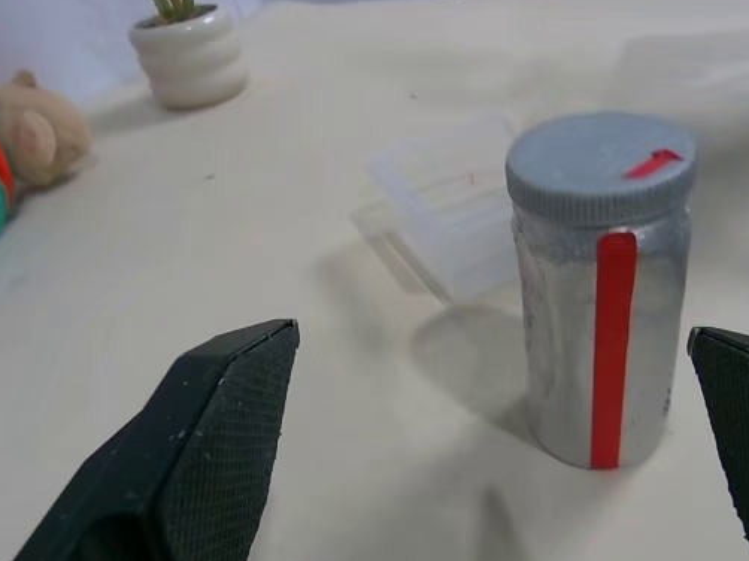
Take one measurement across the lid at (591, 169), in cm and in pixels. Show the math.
Physical size ≈ 4.8 cm
Endpoints: (506, 169), (694, 169)
Apparent size = 694 - 506 = 188 px
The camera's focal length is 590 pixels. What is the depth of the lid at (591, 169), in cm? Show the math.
Depth = focal length × physical size / apparent size = 590 × 4.8 / 188 = 15.1 cm
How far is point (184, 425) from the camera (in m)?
0.065
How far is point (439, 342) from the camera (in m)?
0.267
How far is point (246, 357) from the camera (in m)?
0.079
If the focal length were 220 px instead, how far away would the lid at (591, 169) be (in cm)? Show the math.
Depth = focal length × physical size / apparent size = 220 × 4.8 / 188 = 5.6 cm
